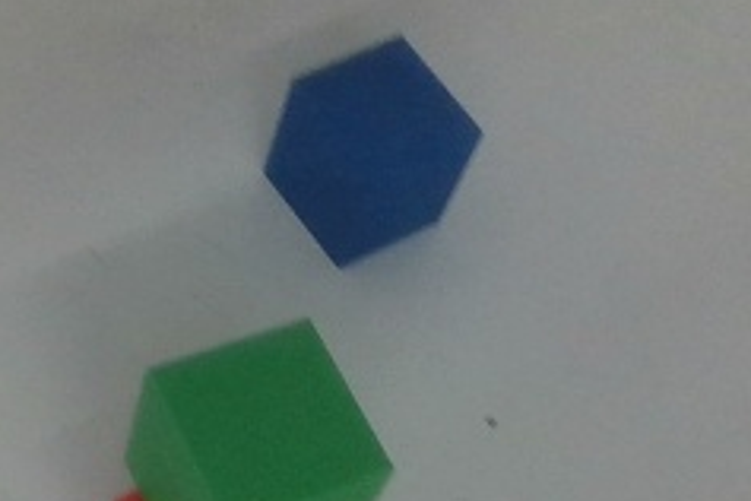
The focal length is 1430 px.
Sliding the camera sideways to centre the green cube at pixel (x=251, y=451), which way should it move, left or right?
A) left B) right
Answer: A
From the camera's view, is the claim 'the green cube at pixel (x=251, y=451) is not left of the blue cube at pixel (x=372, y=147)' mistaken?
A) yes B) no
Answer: A
